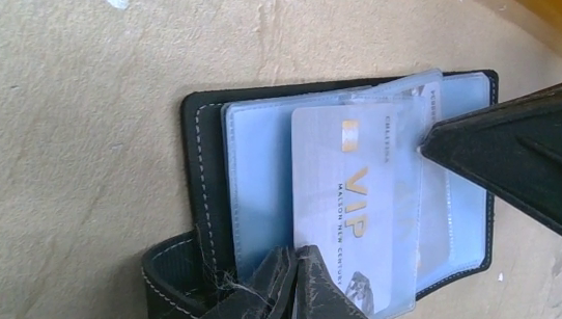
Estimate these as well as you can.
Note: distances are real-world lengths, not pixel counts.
Operator: Say how far the spot at 272,99 is from the spot at 490,163.
Robot: Best guess: 9.0 centimetres.
Operator: The spot at 490,163 nearer to the lens than the spot at 204,228? Reply YES or NO.
Robot: NO
Operator: How far away does the spot at 120,272 sit from the point where this was shot?
Robot: It's 13.0 centimetres away.
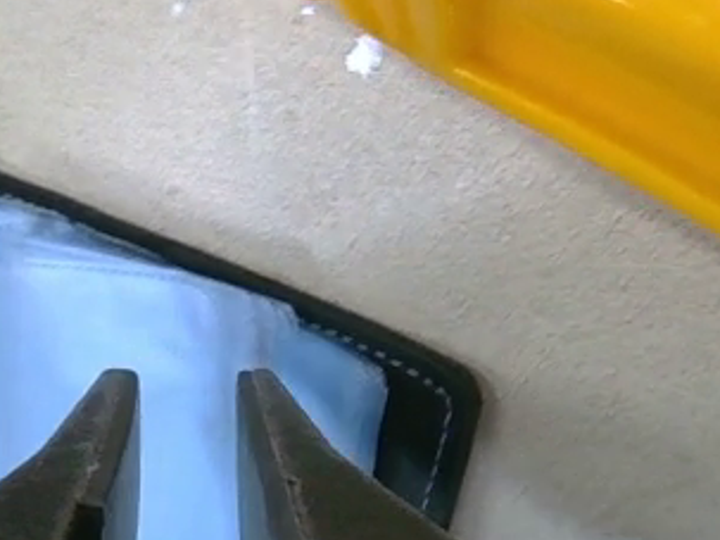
Operator: Say how far the spot at 409,391 is from the spot at 531,101.
Robot: Best guess: 6.0 centimetres.
Operator: The spot at 279,467 nearer to the lens than the spot at 409,391? Reply YES or NO.
Robot: YES
Operator: How far away does the spot at 469,253 sit from the point where this was shot?
Robot: It's 15.0 centimetres away.
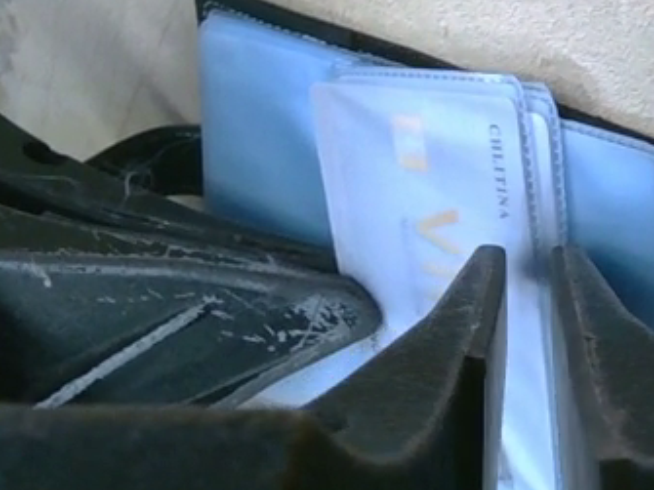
Operator: Say how far the spot at 510,479 is from the spot at 557,77.
Robot: Best guess: 8.4 centimetres.
Operator: The spot at 166,260 nearer to the lens than the spot at 633,233? Reply YES or NO.
Robot: NO
Operator: How far away does the spot at 20,139 sit from the point where this was shot?
Robot: It's 20.7 centimetres away.
